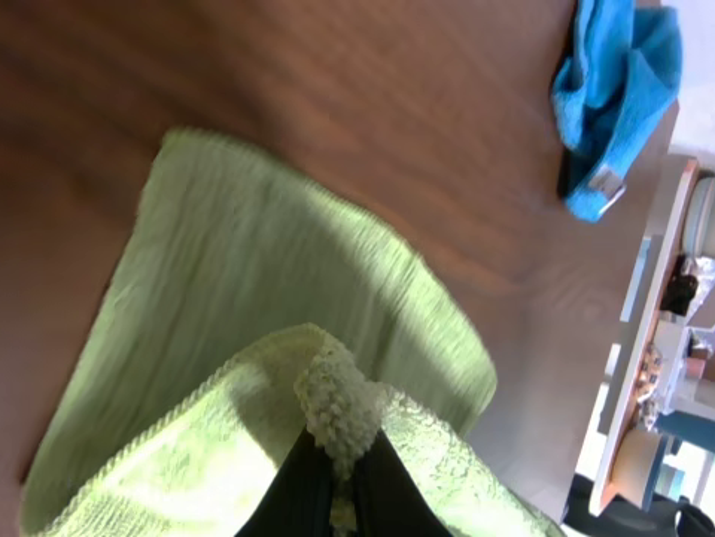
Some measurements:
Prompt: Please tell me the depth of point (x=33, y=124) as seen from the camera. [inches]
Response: I'd say 4.4 inches.

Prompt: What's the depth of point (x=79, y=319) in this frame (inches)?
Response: Somewhere near 5.1 inches.

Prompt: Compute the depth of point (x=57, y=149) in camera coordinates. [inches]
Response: It's roughly 4.6 inches from the lens.

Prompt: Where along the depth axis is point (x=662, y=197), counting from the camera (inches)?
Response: I'd estimate 42.5 inches.

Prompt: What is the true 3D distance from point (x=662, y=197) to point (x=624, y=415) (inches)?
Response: 19.0 inches

